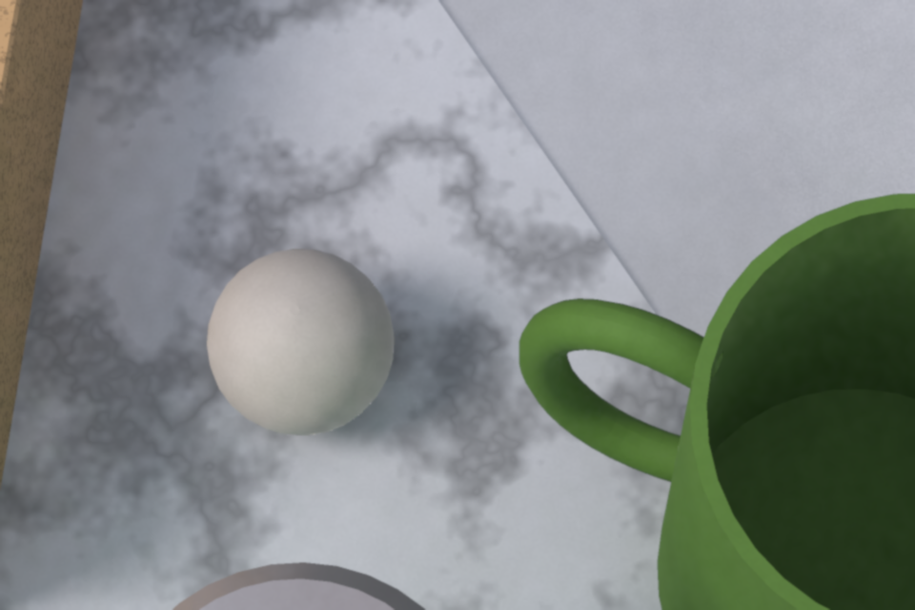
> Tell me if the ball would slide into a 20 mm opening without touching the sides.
Nope
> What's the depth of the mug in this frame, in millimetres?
619 mm
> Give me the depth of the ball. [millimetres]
589 mm
